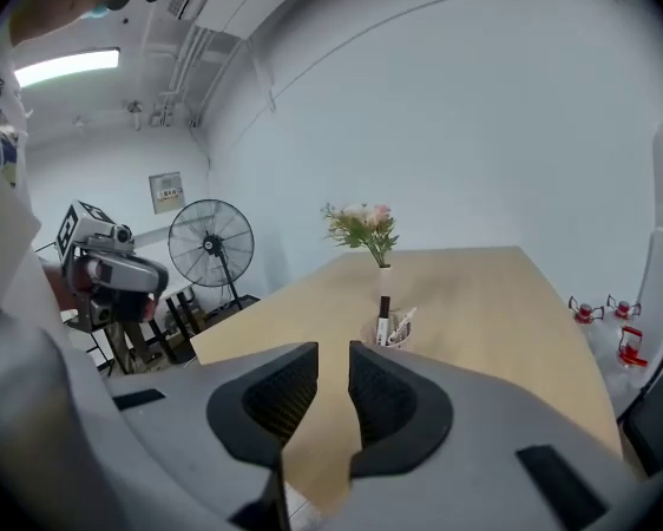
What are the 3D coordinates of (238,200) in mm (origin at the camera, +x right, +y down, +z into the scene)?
(-1120, -778, 1921)

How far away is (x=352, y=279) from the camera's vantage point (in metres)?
0.759

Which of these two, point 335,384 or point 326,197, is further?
point 326,197

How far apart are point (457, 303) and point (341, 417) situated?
1.257 feet

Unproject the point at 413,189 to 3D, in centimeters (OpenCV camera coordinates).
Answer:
(42.9, -39.2, 83.0)

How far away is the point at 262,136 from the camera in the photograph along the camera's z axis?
1.351 m

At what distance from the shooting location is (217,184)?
7.129 feet

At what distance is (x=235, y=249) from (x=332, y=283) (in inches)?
47.33

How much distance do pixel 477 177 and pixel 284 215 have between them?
55.09 inches

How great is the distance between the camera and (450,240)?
807 millimetres

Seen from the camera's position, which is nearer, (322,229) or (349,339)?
(349,339)

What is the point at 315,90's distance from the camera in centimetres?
90.6

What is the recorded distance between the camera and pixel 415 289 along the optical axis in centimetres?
54.2

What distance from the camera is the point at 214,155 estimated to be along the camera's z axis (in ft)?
6.604

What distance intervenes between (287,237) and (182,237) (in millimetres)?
920

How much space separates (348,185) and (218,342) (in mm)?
1039

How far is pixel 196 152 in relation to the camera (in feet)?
6.727

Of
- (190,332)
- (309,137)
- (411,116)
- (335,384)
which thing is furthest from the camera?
(190,332)

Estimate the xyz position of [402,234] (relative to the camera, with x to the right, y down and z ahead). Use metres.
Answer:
(0.403, -0.173, 0.954)

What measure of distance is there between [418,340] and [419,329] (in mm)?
35

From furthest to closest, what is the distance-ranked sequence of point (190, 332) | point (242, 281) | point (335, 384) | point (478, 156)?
point (242, 281) → point (190, 332) → point (478, 156) → point (335, 384)

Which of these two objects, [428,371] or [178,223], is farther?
[178,223]

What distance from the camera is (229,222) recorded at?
1.466 metres
